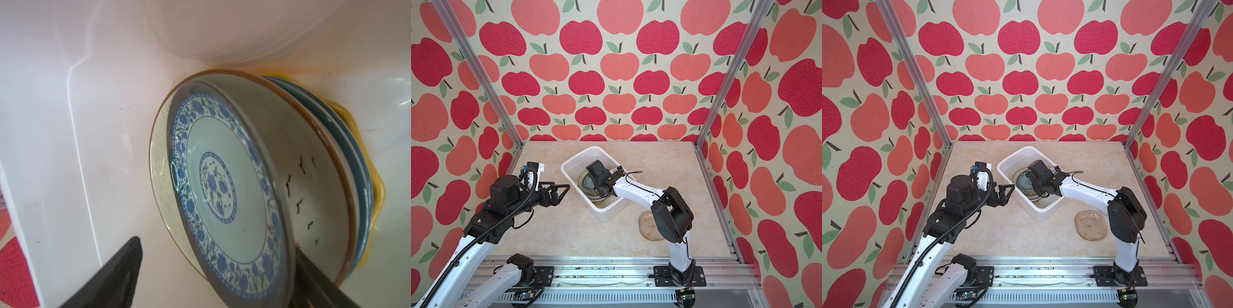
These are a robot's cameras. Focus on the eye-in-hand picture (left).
Checking alignment with the blue-patterned plate at (219, 191): does the arm go left or right?
(A) left
(B) right
=> (B)
what's the forward distance to the blue-patterned plate at (219, 191) from the fingertips along the approach axis
(A) 4 cm
(B) 8 cm
(C) 2 cm
=> (A)
How far forward along the gripper's axis does the yellow plate at (377, 191) sit relative to the gripper's fingertips?
(A) 2 cm
(B) 5 cm
=> (A)
To get the tool pointing straight at the yellow plate at (377, 191), which way do I go and by how much?
(A) left 11 cm / up 2 cm
(B) right 11 cm / up 2 cm
=> (B)
